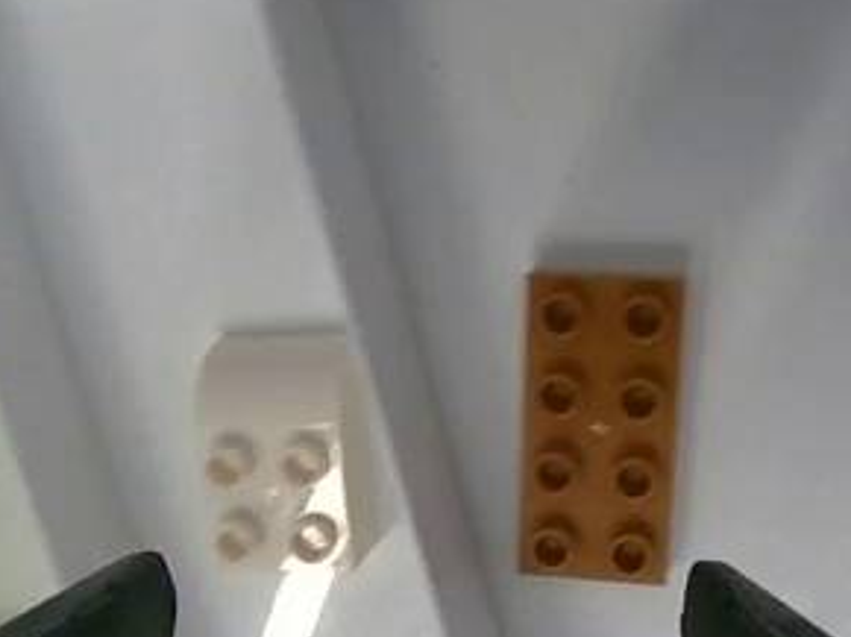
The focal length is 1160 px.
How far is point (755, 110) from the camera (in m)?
0.217
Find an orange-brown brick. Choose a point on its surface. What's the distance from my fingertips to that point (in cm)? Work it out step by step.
Where the fingertips would meet: at (421, 586), depth ≈ 14.9 cm
Orange-brown brick: at (600, 462), depth ≈ 23.3 cm
Forward = object depth − fingertip depth = 23.3 − 14.9 = 8.4 cm
Right of the fingertips ≈ 3.3 cm
Down from the fingertips ≈ -1.5 cm
Distance = √(forward² + right² + down²) = √(8.4² + 3.3² + (-1.5)²) = 9.1 cm
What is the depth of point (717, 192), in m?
0.222
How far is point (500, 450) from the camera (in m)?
0.243
